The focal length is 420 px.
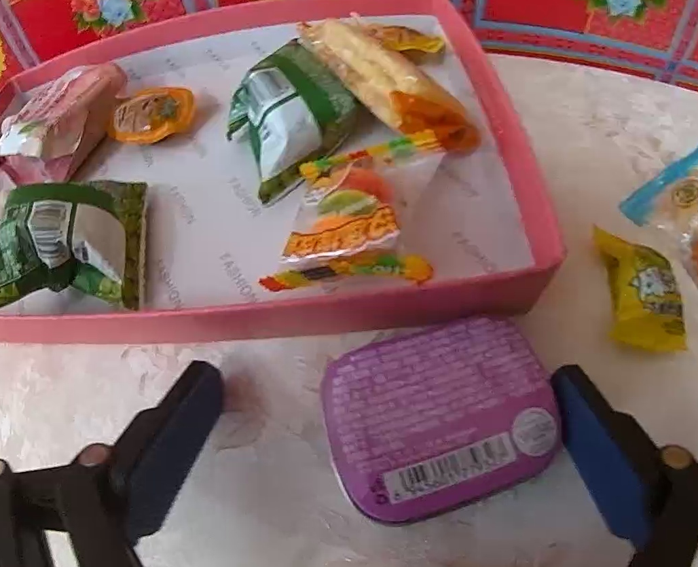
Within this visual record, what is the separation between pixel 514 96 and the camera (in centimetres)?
17.6

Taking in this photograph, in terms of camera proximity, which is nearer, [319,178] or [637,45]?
[319,178]

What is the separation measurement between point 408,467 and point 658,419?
0.085m

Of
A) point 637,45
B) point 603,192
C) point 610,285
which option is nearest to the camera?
point 610,285

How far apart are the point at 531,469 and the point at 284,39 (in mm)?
224

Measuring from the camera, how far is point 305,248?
114mm

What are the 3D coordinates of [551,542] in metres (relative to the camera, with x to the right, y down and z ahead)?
(0.054, 0.074, 0.089)

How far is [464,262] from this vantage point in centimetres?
13.1

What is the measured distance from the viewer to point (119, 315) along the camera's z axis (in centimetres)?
10.0

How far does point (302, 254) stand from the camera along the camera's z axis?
11.4 cm

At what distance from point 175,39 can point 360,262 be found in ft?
0.611

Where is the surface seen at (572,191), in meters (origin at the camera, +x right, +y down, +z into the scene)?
(0.089, -0.036, 0.146)

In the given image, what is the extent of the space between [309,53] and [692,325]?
181 mm

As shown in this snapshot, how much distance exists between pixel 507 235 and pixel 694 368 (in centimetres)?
8.6

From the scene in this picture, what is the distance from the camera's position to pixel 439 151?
0.388ft

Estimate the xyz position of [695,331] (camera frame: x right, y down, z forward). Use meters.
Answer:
(0.125, 0.021, 0.112)

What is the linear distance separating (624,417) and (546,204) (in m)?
0.059

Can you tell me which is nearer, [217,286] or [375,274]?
[375,274]

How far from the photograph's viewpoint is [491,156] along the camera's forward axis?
151mm

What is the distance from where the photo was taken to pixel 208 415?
0.345ft

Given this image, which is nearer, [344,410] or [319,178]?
[344,410]

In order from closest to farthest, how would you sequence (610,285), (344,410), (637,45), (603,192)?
(344,410)
(610,285)
(603,192)
(637,45)

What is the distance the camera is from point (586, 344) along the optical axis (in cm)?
11.6
